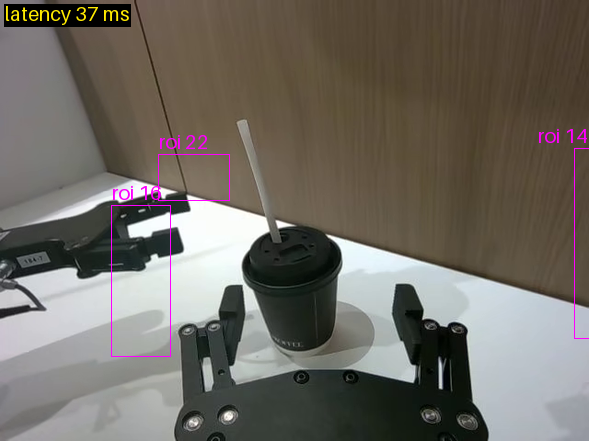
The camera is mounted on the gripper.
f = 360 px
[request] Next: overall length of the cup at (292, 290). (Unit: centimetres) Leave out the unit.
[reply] 11.5
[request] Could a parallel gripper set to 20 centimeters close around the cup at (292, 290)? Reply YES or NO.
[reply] YES
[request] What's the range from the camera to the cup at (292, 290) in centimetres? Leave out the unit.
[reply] 29.1
